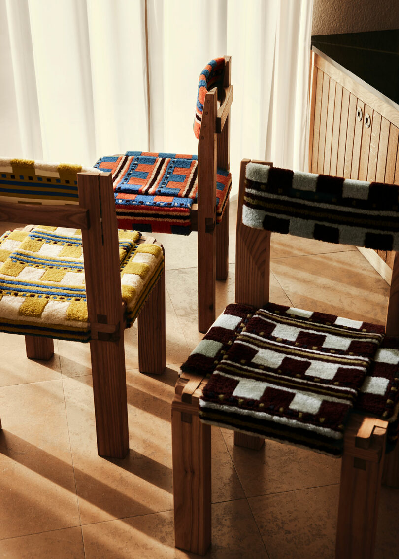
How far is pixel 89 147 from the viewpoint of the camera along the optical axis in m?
3.14

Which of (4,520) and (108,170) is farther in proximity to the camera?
(108,170)

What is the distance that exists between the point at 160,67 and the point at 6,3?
0.74 metres

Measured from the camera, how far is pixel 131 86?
304 centimetres

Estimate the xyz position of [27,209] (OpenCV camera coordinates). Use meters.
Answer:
(-0.38, -0.15, 1.40)

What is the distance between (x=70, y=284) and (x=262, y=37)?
78.4 inches

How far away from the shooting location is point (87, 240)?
4.67ft

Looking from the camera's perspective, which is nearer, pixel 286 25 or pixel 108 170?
pixel 108 170

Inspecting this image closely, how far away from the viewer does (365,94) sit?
2461mm

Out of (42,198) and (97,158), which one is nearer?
(42,198)

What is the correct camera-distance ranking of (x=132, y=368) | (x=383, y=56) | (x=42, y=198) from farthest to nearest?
(x=383, y=56), (x=132, y=368), (x=42, y=198)

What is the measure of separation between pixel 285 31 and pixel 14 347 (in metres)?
1.99

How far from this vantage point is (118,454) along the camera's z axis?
1.72 meters

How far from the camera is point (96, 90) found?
3055mm

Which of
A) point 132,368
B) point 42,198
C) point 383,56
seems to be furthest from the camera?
point 383,56

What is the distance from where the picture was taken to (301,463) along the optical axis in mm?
1714

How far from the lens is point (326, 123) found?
3006 mm

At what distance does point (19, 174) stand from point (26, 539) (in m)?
0.85

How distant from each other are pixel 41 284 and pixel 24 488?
528 mm

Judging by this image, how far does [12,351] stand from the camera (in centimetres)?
216

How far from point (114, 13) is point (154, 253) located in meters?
1.62

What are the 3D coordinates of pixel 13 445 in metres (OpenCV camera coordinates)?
(-0.52, 0.46, 1.76)

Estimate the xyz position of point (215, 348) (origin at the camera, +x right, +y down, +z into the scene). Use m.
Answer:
(0.03, 0.15, 1.38)
